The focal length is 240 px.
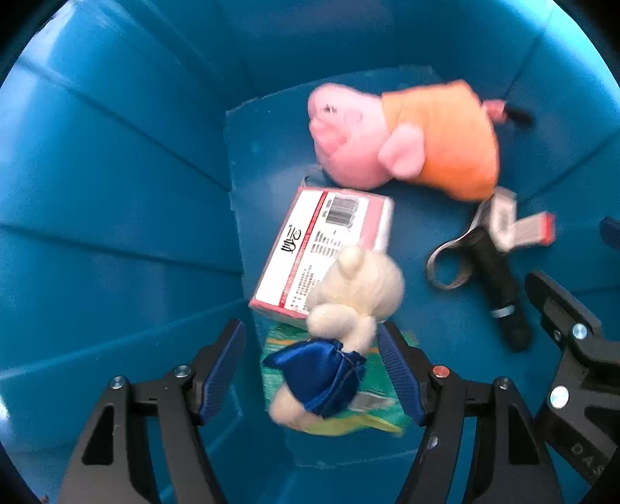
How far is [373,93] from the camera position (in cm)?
25.5

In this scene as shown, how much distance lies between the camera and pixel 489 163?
0.159m

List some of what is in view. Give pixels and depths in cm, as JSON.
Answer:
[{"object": "pink tissue pack", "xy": [322, 240], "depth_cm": 18.6}, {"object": "green packet", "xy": [372, 411], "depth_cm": 15.0}, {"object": "blue dress", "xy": [325, 378], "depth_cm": 12.2}, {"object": "blue bin", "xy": [116, 194], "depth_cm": 11.5}]

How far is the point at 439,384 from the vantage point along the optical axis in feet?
0.232

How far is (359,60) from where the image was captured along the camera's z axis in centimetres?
24.0

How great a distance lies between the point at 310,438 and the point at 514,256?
320 millimetres

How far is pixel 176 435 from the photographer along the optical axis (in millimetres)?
48

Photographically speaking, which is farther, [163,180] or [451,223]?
[451,223]

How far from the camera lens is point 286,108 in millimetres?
276

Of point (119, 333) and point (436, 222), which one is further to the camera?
point (436, 222)

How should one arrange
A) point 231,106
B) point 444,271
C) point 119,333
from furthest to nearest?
point 231,106 > point 444,271 > point 119,333

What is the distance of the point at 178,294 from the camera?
16.2 cm

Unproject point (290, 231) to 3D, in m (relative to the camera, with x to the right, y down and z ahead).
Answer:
(-0.016, -0.025, 0.196)

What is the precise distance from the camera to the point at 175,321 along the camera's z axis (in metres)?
0.152

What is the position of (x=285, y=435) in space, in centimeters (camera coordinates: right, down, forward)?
(-3.1, 21.8, 24.1)

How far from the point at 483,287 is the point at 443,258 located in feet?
0.203

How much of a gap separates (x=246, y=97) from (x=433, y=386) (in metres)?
0.381

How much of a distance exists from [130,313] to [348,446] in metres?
0.275
